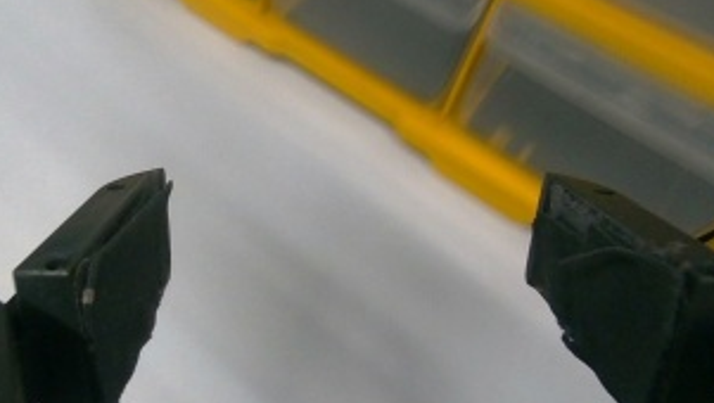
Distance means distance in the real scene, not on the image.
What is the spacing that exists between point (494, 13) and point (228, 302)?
167mm

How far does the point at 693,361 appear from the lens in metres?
0.074

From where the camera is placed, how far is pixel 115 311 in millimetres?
72

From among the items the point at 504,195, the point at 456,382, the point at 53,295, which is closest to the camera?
the point at 53,295

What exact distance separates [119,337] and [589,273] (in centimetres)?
7.3

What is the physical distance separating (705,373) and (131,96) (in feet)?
0.932

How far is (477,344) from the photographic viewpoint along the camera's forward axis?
0.802ft

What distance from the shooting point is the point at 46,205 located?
24.4 centimetres

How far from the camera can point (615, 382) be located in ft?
0.273

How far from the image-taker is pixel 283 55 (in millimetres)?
311

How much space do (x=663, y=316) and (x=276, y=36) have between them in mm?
255

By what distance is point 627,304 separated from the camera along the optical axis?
3.15 inches

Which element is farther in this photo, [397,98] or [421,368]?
[397,98]

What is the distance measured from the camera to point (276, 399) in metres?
0.220

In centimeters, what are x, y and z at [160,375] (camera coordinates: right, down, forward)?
(-8.5, 7.5, 21.7)

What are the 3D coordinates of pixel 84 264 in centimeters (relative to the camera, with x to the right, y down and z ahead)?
(-3.6, 0.8, 6.4)

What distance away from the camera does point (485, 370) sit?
24.0 cm

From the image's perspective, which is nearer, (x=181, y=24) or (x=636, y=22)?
(x=636, y=22)

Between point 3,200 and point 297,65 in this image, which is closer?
point 3,200

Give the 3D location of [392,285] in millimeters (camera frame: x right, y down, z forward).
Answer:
(16, 40, 252)

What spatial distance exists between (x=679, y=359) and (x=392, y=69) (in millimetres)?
213

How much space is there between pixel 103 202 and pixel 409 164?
21.9 cm

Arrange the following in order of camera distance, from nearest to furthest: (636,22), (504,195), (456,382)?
(636,22)
(456,382)
(504,195)
